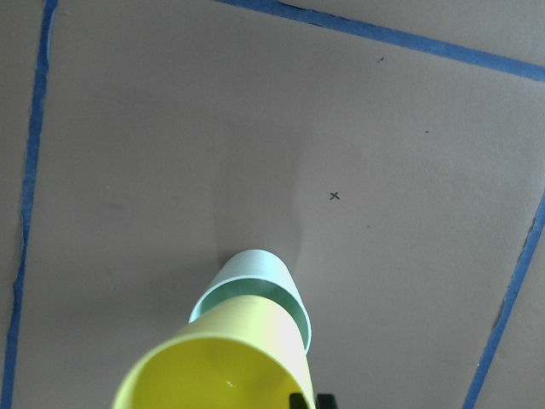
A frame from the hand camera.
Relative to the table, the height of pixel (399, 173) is 0.0 in.
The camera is 12.0 in above the table.
